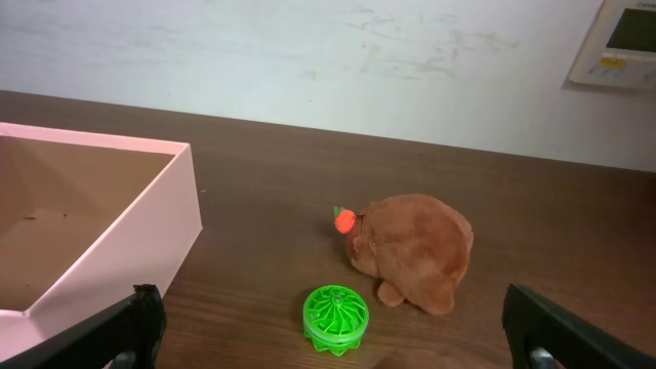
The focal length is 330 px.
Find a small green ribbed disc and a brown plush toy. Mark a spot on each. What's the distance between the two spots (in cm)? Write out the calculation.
Small green ribbed disc: at (335, 312), depth ≈ 25.6 cm
Brown plush toy: at (408, 234), depth ≈ 27.7 cm
Gap in the image plane ≈ 8.4 cm
Depth gap = 27.7 - 25.6 = 2.1 cm
Distance = sqrt(gap in the image plane^2 + depth gap^2) = sqrt(8.4^2 + 2.1^2) = 8.7 cm
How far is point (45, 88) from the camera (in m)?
0.64
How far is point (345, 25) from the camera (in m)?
0.54
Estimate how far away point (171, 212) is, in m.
0.29
